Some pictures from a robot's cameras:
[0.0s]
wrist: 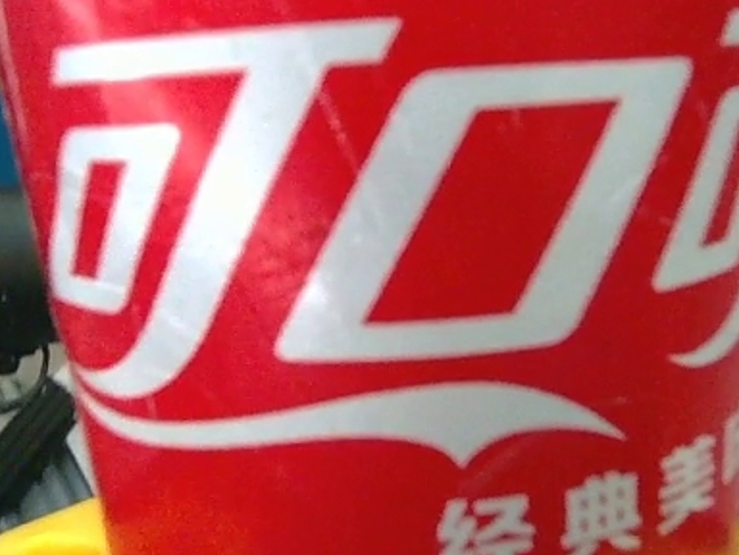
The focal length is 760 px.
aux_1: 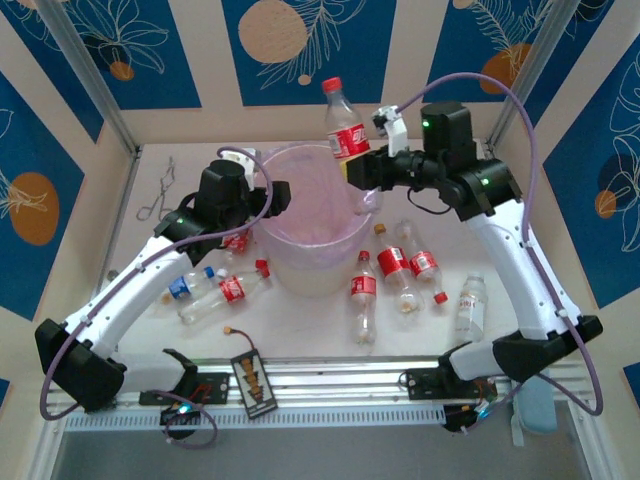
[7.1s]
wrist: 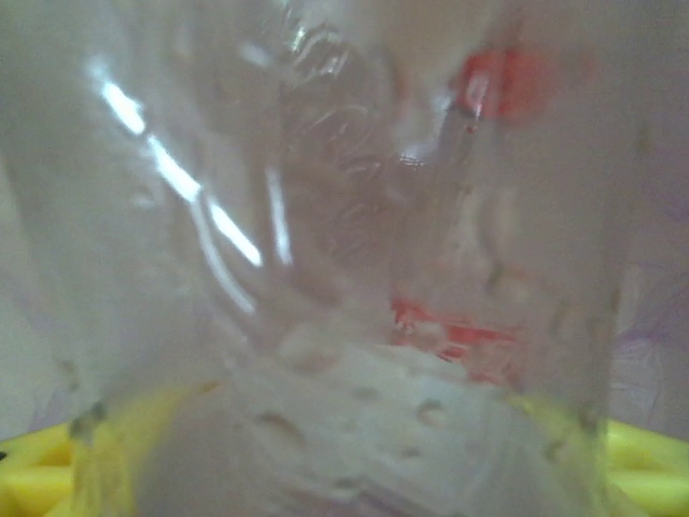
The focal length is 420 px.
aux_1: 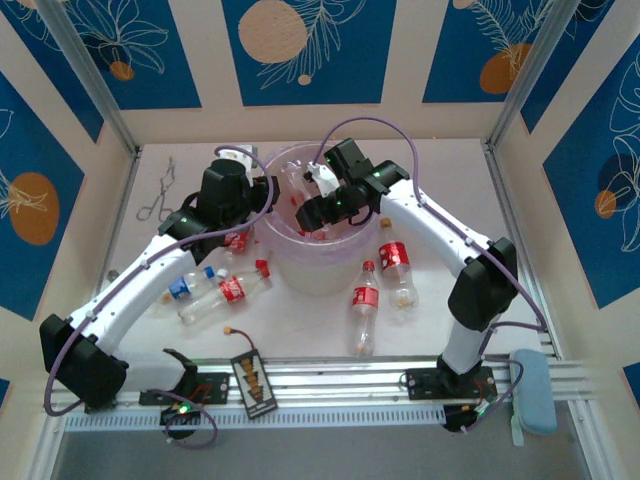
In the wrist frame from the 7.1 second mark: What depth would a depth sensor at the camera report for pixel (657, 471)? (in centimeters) 6.1 cm
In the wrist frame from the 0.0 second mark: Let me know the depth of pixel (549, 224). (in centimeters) 5.0 cm
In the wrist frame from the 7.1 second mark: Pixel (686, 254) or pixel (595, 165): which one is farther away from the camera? Pixel (595, 165)
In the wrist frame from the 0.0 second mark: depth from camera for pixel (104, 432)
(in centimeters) 6.2 cm
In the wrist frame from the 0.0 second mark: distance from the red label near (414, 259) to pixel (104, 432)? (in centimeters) 3.0 cm
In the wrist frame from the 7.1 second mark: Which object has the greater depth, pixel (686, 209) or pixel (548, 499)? Pixel (686, 209)
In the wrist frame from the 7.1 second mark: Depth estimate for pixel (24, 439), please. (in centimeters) 6.8 cm
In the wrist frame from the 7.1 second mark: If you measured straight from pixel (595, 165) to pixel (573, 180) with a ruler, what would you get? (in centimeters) 2.2 cm
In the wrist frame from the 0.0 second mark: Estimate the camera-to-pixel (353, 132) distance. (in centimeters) 4.8 cm
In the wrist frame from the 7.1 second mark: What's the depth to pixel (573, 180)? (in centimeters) 38.6 cm
